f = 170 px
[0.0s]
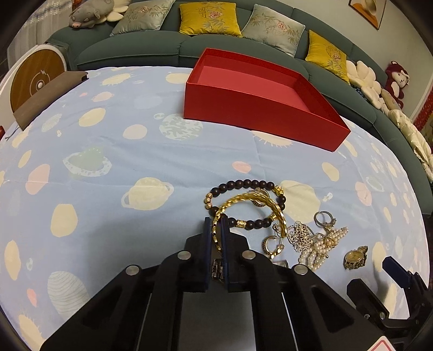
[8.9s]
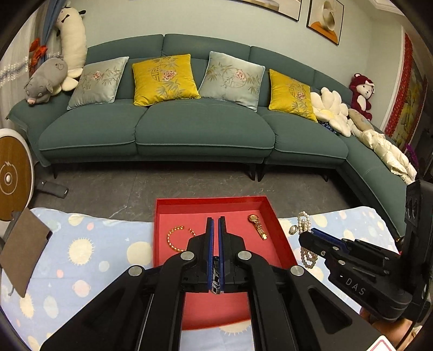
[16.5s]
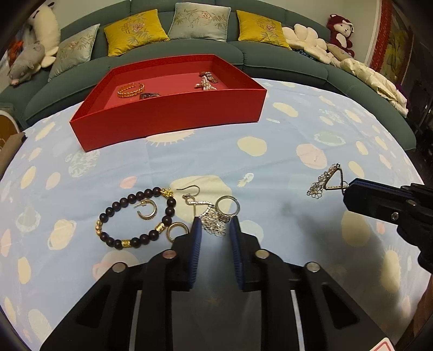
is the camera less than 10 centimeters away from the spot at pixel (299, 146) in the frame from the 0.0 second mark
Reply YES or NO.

NO.

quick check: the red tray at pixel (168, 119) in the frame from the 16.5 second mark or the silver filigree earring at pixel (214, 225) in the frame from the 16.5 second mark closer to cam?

silver filigree earring

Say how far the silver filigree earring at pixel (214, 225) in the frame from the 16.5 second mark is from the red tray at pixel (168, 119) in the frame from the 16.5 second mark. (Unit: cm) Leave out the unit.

12.7

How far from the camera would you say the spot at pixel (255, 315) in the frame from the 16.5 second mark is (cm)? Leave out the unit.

8.7

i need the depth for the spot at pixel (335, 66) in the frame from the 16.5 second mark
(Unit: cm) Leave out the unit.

103.0

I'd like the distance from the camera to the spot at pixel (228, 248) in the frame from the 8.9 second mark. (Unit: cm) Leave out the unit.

8.7

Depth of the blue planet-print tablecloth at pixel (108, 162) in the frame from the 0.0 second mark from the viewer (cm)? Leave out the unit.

14.2

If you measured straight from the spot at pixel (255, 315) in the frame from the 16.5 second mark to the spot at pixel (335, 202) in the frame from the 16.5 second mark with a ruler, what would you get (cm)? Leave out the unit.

13.6

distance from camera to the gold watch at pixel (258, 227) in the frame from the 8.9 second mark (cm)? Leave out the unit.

35.0

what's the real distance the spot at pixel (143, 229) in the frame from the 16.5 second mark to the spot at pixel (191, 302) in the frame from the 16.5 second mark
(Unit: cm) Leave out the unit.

6.7

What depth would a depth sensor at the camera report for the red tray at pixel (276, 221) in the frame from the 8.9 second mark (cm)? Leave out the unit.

32.2

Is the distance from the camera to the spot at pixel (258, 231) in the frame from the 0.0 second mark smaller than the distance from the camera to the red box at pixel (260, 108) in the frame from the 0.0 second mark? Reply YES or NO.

YES.

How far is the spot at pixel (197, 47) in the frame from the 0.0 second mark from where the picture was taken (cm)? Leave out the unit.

62.8

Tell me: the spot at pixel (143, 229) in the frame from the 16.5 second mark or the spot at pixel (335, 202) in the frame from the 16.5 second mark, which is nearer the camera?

spot at pixel (143, 229) in the frame from the 16.5 second mark

